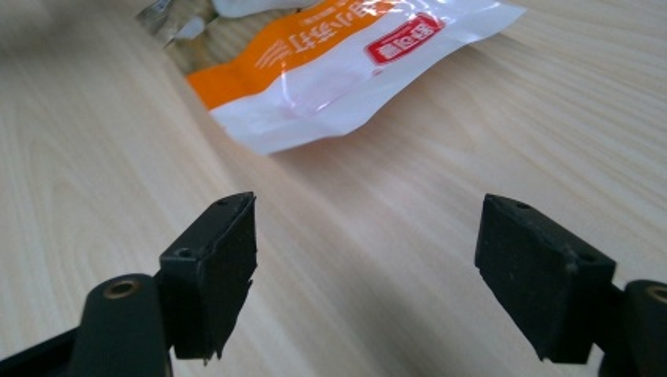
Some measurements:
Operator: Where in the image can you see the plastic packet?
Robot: (339, 54)
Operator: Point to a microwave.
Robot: I'd need a view that shows the microwave, and this one doesn't.
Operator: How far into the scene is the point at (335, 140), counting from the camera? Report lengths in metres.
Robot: 0.178 m
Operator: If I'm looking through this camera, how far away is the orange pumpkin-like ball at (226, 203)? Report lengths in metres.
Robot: I can't tell, because I don't see any orange pumpkin-like ball.
